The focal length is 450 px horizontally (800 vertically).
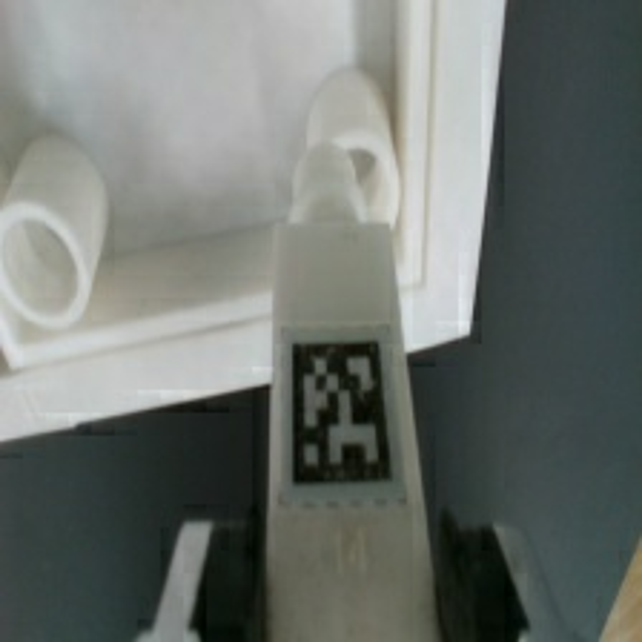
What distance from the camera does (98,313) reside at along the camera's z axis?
7.23 inches

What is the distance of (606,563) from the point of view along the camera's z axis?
33.5 cm

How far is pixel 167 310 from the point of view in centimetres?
18.1

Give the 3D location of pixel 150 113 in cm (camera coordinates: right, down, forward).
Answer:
(-6.7, -4.4, 17.5)

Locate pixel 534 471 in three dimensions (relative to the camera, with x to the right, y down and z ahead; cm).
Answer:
(13.1, 5.5, 28.5)

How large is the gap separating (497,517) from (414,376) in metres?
0.104

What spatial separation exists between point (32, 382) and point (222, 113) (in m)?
0.100

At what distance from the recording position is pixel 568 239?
8.45 inches

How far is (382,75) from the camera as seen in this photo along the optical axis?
175 millimetres

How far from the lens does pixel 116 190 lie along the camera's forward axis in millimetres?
186

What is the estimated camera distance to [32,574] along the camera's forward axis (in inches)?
11.39

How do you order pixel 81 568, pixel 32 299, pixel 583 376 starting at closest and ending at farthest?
pixel 32 299 → pixel 583 376 → pixel 81 568

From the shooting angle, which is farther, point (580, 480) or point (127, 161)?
point (580, 480)

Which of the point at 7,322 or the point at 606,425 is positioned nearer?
the point at 7,322

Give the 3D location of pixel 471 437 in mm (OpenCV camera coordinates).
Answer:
(86, 40, 267)

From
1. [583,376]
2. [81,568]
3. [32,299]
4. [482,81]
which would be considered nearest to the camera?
[482,81]

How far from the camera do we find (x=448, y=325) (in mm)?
190

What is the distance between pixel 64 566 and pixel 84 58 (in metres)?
0.204

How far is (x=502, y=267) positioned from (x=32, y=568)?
298mm

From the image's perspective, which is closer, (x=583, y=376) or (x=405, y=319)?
(x=405, y=319)

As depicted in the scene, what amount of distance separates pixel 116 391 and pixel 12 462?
10.4 cm

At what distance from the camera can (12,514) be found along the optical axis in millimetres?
264

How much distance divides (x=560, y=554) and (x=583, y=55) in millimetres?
223
